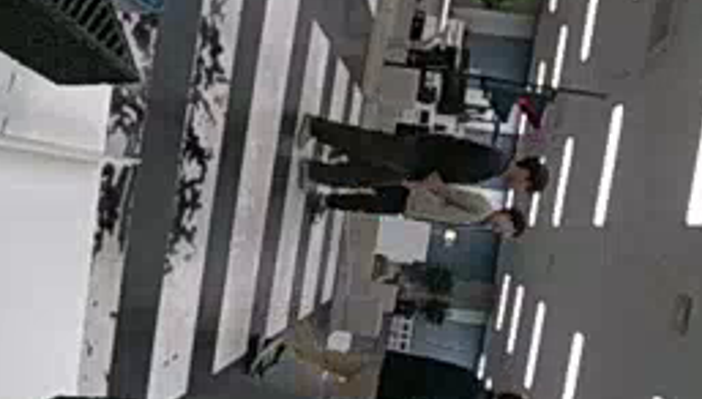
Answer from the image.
How much is the distance from point (422, 312) to point (607, 154)? In centimeters, please. Leave out the unit.
Answer:
894
Would point (697, 394) be farther from the viewpoint than point (607, 154)?
Answer:
No
What's the depth to point (110, 312)? In centimeters, please. Leave out the unit.
Answer:
206
Which is nearer in depth, point (121, 329) or point (422, 312)?
Answer:
point (121, 329)
Need the closer of point (577, 69) and point (684, 260) to the camera.
Answer:
point (684, 260)
how far is it point (121, 329) to point (697, 394)
In centimeters, please. Leave out the unit.
Answer:
319
